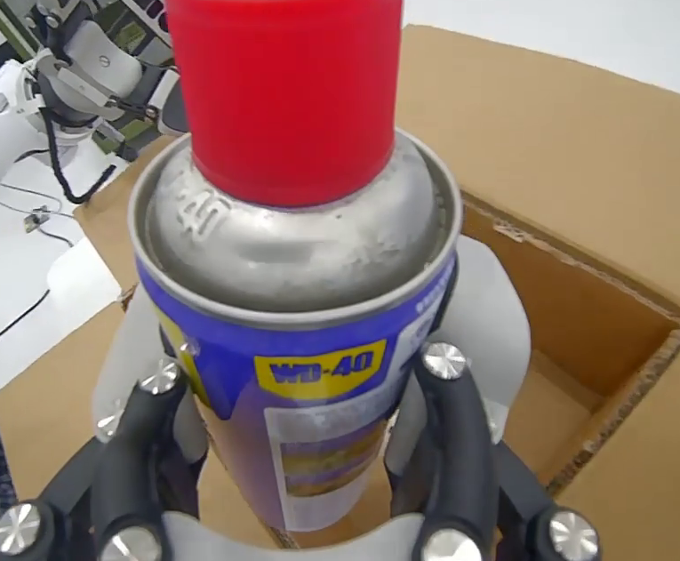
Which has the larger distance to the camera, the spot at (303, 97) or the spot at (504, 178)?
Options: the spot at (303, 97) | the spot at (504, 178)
the spot at (504, 178)
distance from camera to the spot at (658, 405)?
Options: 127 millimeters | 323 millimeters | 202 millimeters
202 millimeters
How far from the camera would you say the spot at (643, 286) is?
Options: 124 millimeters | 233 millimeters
233 millimeters
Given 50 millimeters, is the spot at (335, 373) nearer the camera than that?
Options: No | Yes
No
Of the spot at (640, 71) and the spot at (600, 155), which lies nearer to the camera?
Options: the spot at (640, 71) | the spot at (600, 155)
the spot at (600, 155)
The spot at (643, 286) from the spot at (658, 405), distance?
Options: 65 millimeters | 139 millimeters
65 millimeters
